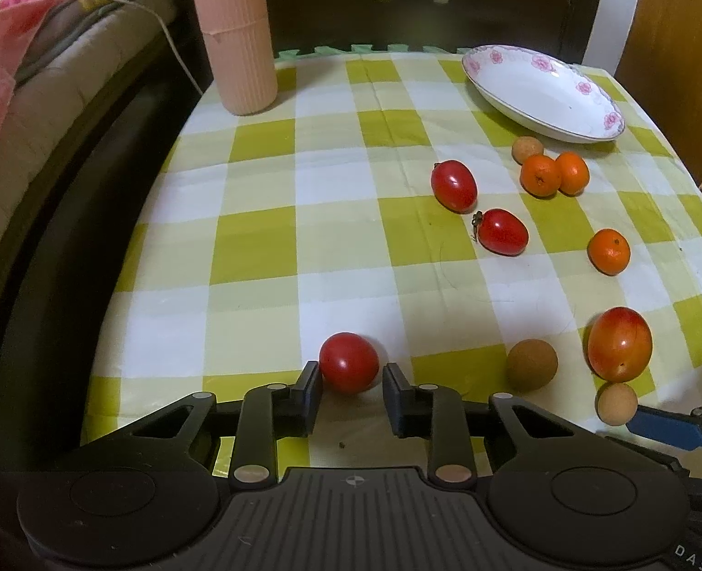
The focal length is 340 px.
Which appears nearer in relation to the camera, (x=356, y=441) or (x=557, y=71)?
(x=356, y=441)

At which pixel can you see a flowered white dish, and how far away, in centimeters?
(546, 99), 29.6 centimeters

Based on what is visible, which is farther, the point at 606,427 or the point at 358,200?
the point at 358,200

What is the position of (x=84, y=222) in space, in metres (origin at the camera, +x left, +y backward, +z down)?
(0.195, -0.193, -0.048)

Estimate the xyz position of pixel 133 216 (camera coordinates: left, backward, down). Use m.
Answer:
(0.178, -0.235, -0.057)

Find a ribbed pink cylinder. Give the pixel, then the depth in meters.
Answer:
(236, 44), 0.223 meters

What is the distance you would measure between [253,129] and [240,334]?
0.196 meters

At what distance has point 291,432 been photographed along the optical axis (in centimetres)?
10.4

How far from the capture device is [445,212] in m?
0.227

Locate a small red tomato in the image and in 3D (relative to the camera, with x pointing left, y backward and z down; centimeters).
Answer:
(350, 362), at (0.0, -14.6, 3.3)

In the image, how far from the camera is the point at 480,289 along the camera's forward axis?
19.7 centimetres

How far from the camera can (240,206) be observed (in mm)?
232

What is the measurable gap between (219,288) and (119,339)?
3.01 inches

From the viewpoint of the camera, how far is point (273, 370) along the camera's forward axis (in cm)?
17.3

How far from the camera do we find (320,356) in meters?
0.153

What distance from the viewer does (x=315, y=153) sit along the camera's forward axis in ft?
0.851

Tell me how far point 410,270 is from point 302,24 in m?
0.361

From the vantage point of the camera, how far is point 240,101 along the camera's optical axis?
0.908 ft

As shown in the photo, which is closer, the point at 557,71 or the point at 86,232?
the point at 86,232

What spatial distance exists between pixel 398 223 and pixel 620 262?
16.3 cm
